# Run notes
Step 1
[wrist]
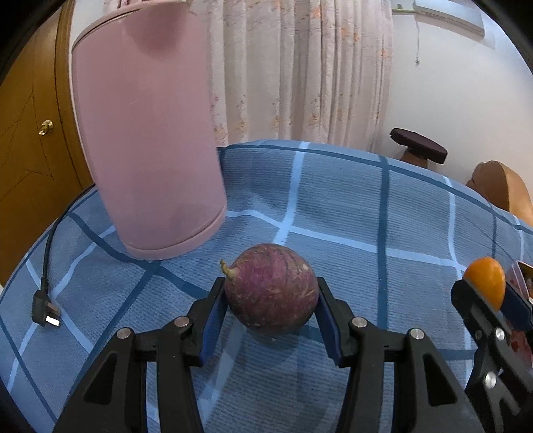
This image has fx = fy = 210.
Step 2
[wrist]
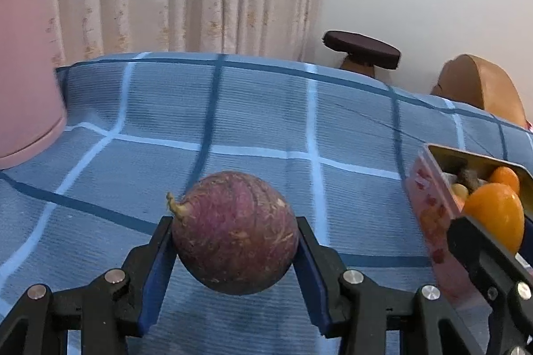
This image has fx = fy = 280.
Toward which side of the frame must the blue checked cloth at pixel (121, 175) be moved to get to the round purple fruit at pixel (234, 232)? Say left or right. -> right
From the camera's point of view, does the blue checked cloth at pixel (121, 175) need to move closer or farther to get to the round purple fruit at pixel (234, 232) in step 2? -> closer
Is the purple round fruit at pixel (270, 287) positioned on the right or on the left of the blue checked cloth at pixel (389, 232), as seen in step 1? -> left
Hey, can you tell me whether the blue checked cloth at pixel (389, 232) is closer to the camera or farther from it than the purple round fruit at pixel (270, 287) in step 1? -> farther
